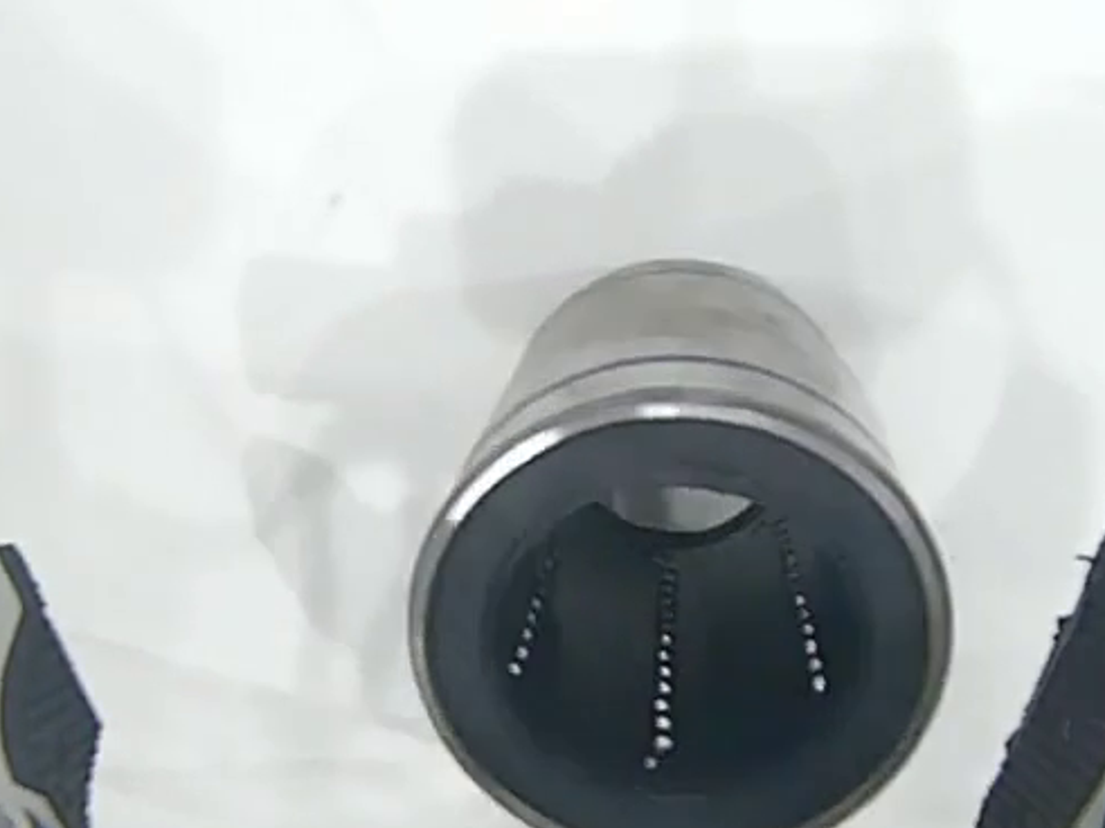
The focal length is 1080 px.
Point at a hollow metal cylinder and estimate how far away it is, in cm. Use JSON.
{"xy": [640, 451], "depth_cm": 9.4}
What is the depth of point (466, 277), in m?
0.156
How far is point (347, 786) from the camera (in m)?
0.192
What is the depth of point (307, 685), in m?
0.186
